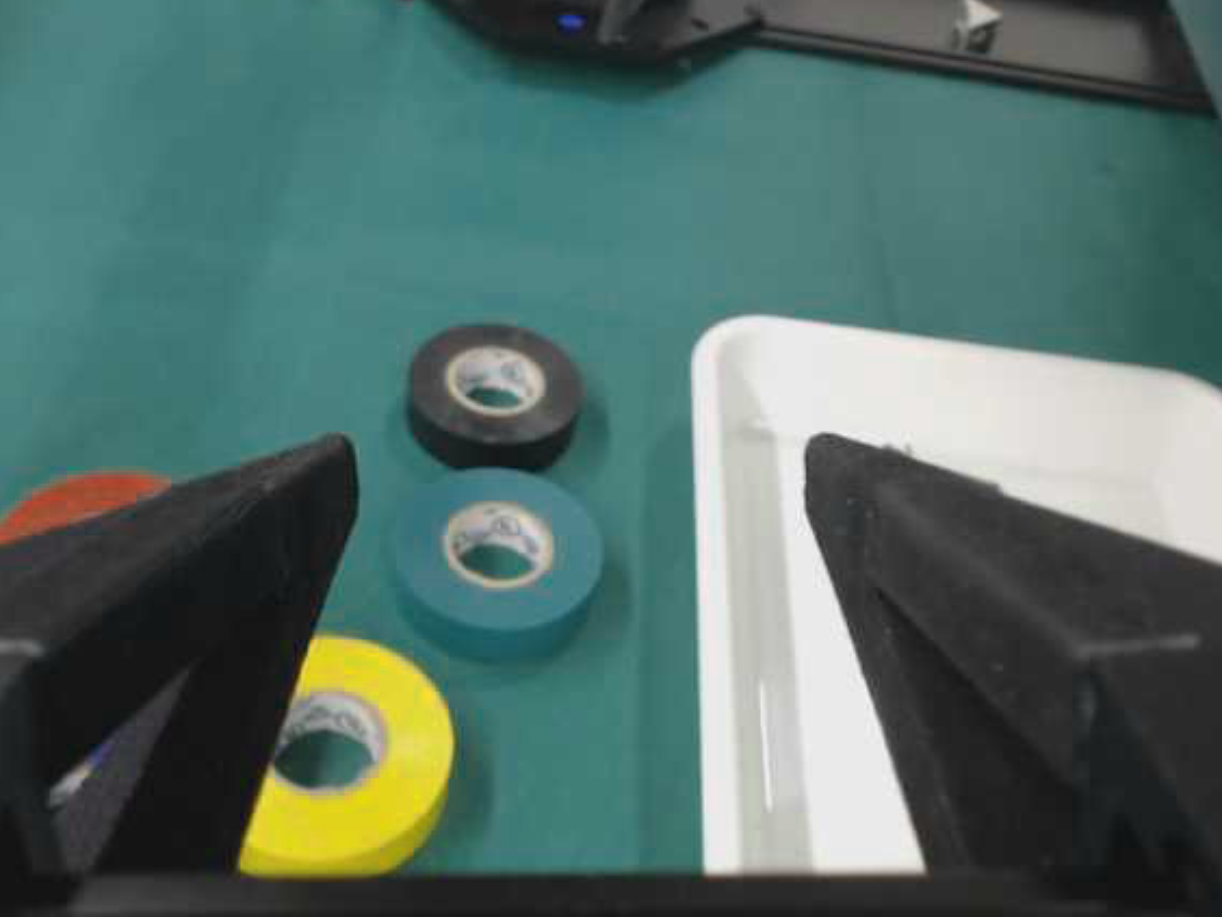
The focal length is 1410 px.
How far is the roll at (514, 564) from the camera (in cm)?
45.6
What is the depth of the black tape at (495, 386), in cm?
51.1
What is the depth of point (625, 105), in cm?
70.5
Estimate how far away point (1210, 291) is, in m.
0.68
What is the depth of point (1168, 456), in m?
0.56
